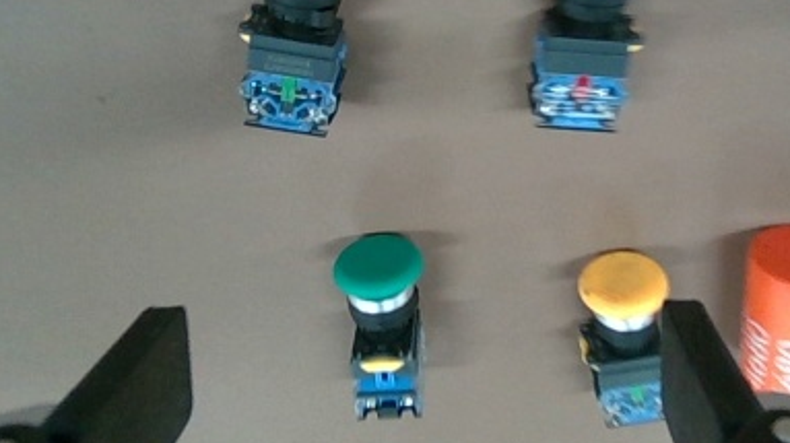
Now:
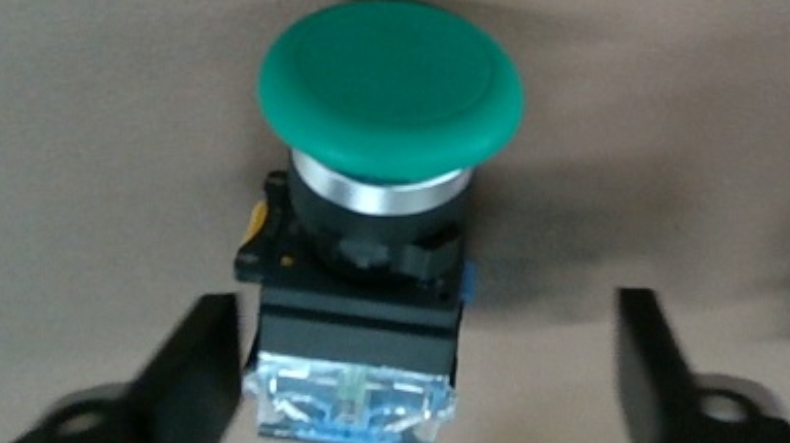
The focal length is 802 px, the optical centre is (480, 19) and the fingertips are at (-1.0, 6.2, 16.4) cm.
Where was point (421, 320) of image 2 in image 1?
[321, 54]
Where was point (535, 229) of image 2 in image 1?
[379, 52]
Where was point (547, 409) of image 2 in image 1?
[393, 157]
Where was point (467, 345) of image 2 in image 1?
[347, 113]
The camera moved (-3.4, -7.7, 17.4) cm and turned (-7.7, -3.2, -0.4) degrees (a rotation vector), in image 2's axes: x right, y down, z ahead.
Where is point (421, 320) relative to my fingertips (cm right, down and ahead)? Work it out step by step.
In image 1: (321, 54)
Lens distortion: small
Without the rotation = (321, 54) rotated by (7.7, 3.2, 0.4) degrees = (367, -55)
Parallax in y = -55 - 320 = -375 px
Pixels from centre = -55 - 19 = -74 px
Depth = (focal length * move down - pixels from centre * move ahead) / parallax = (802 * (-7.7) - (-74) * 17.4) / (-375) = (-6175.4 - (-1287.6)) / (-375) = -4887.8 / (-375) = 13.0 cm
Right of the camera = (x - centre x) * depth / focal length = (421 - 480) * 13.0 / 802 = -1.0 cm
Down from the camera = (y - centre y) * depth / focal length = (320 - 19) * 13.0 / 802 = 4.9 cm
Offset = (right, down, depth) - fingertips = (-1.0, 4.9, 13.0) - (-1.0, 6.2, 16.4) = (0.0, -1.3, -3.4) cm
Between the fingers? maybe
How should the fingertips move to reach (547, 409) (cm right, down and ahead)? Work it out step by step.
In image 1: (393, 157)
Lens distortion: small
Without the rotation = (393, 157) rotated by (7.7, 3.2, 0.4) degrees = (438, 47)
Parallax in y = 47 - 409 = -362 px
Pixels from centre = 47 - 19 = 28 px
Depth = (focal length * move down - pixels from centre * move ahead) / parallax = (802 * (-7.7) - 28 * 17.4) / (-362) = (-6175.4 - 487.2) / (-362) = -6662.6 / (-362) = 18.4 cm
Right of the camera = (x - centre x) * depth / focal length = (547 - 480) * 18.4 / 802 = 1.5 cm
Down from the camera = (y - centre y) * depth / focal length = (409 - 19) * 18.4 / 802 = 8.9 cm
Offset = (right, down, depth) - fingertips = (1.5, 8.9, 18.4) - (-1.0, 6.2, 16.4) = (2.5, 2.7, 2.0) cm
Between the fingers? no
